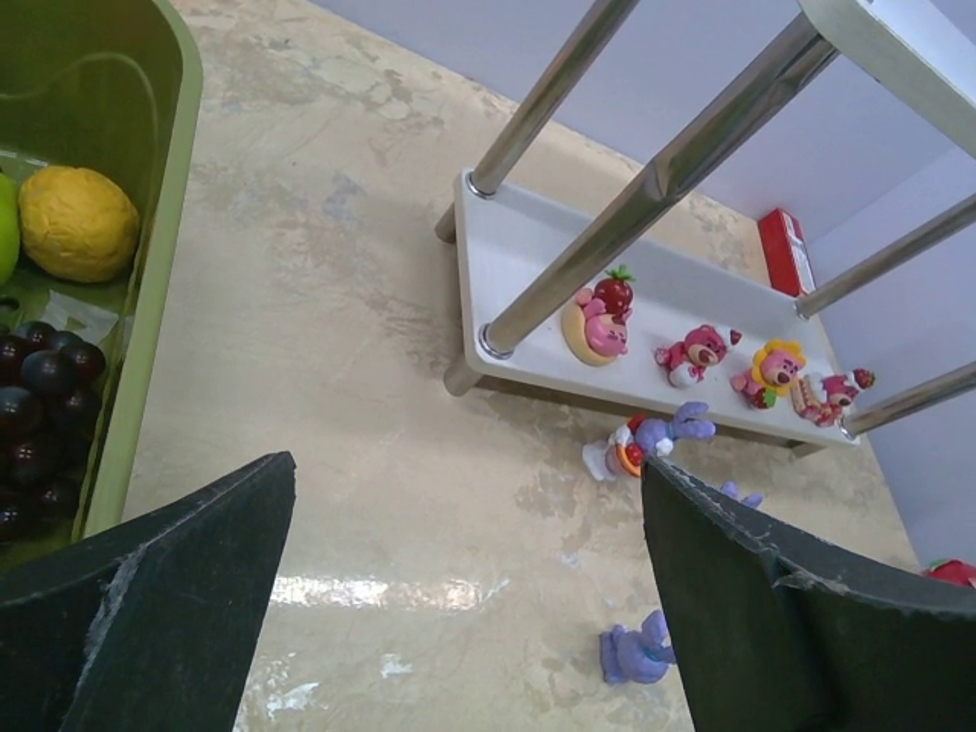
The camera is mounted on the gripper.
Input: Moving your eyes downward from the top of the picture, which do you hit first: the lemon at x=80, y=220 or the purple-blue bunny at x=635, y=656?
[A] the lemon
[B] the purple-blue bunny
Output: [A]
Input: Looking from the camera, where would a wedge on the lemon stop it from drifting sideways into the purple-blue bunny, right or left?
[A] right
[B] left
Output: [A]
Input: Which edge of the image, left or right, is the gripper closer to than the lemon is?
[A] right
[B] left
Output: [A]
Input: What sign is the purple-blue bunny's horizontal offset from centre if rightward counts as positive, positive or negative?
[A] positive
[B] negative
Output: [A]
